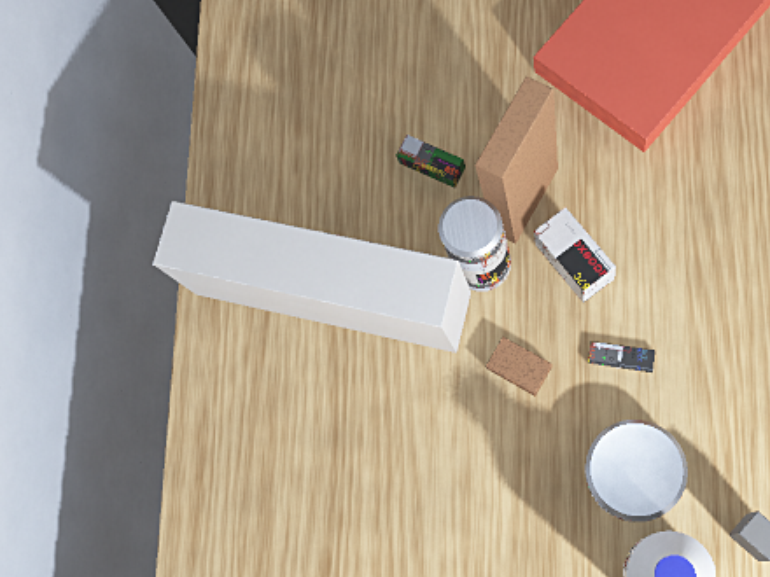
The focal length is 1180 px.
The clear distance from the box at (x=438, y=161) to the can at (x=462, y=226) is 53 mm.
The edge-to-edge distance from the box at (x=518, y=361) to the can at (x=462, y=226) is 47 mm.
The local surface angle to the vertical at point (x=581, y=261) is 90°.
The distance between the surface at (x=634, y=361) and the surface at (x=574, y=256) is 108 mm.
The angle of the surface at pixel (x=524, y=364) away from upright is 90°.
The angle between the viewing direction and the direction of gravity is 16°.
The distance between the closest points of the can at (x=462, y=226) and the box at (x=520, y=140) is 5 mm.
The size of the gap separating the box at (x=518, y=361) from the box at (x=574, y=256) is 65 mm.
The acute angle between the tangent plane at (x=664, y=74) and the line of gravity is 90°.
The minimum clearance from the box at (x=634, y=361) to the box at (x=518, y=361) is 32 mm.
